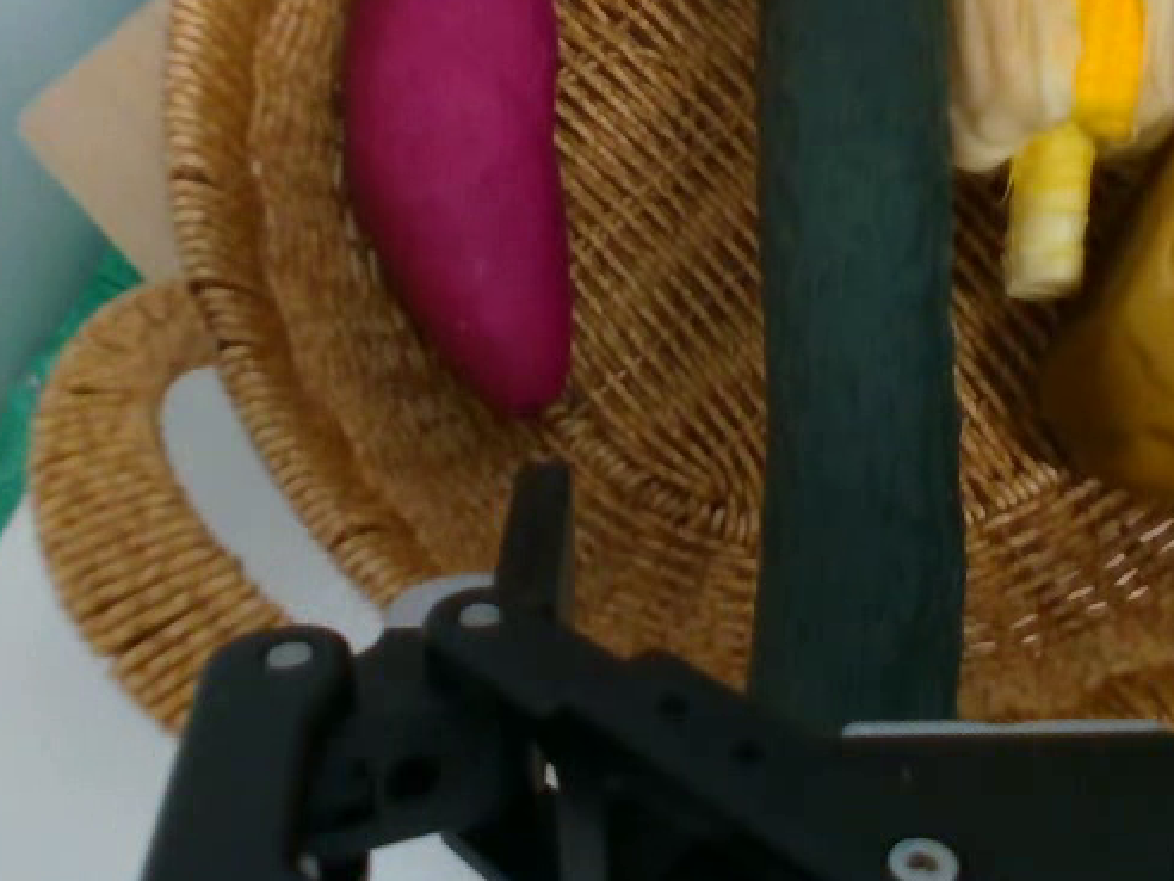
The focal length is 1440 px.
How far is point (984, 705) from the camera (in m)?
0.285
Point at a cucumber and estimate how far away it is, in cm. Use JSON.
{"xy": [860, 569], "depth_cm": 23.1}
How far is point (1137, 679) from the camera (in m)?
0.264
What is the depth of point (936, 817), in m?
0.098
